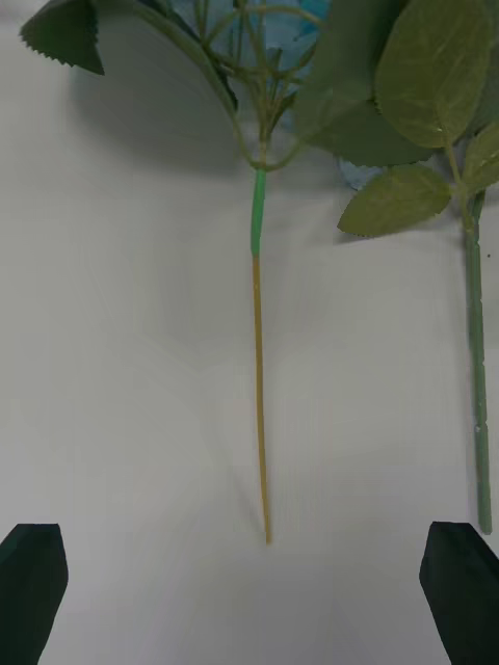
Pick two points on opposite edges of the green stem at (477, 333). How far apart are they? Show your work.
True size ≈ 18.5 cm
Edges: (474, 199), (482, 530)
Size in pixels = sqrt((482 - 474)^2 + (530 - 199)^2) = 331 px
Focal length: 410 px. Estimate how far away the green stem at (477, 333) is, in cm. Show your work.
Depth = focal length * true size / size in pixels = 410 * 18.5 / 331 = 22.9 cm
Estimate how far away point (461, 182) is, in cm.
19.9
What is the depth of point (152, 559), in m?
0.195
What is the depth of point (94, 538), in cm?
18.9
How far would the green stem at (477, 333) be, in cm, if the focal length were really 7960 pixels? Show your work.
Depth = focal length * true size / size in pixels = 7960 * 18.5 / 331 = 444.9 cm
